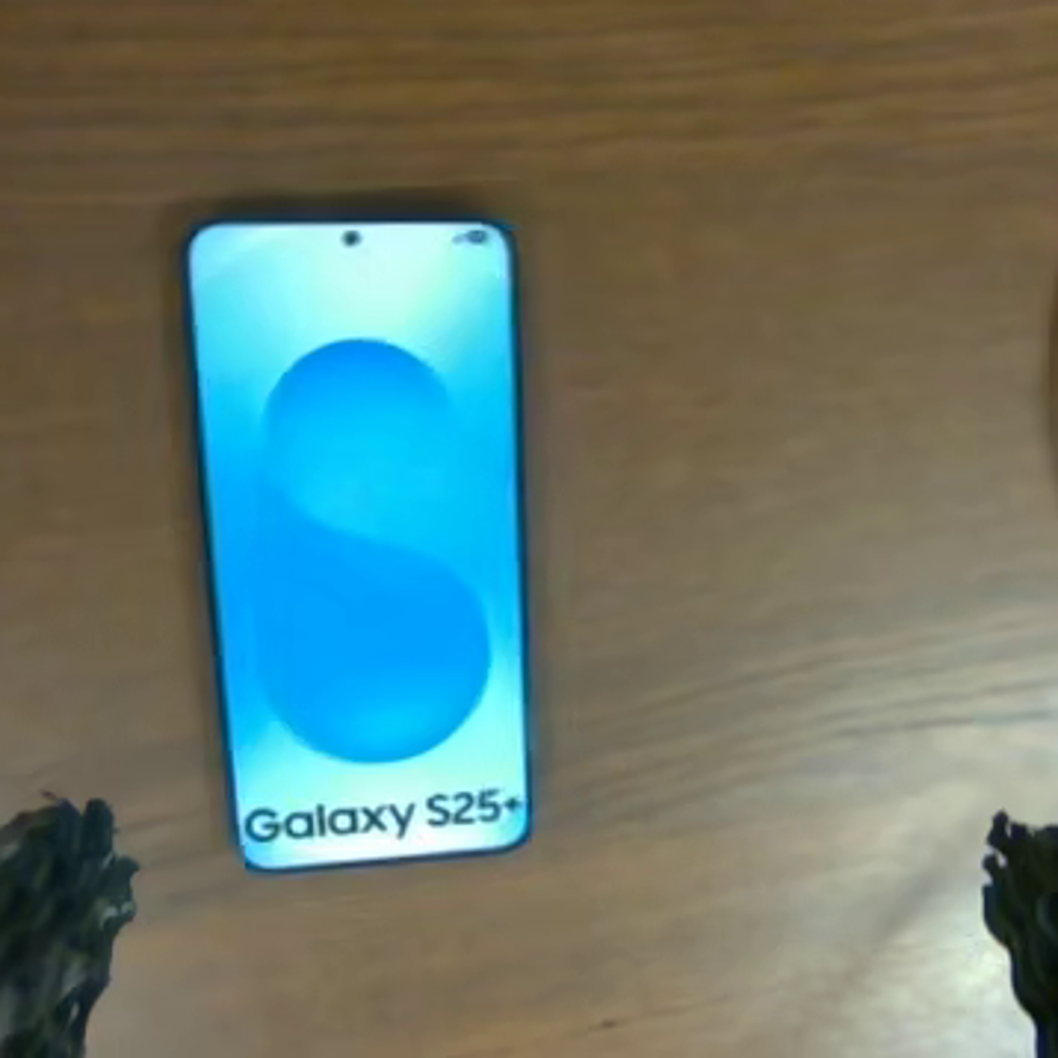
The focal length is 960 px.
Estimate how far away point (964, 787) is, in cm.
28.0
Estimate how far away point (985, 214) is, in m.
0.253
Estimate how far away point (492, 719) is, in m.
0.243
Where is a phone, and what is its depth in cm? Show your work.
Pixel: (350, 314)
Edges: (349, 222), (370, 860)
Apparent size = √((370 - 349)² + (860 - 222)²) = 638 px
Actual size ≈ 15.6 cm
Depth = focal length × actual size / apparent size = 960 × 15.6 / 638 = 23.5 cm
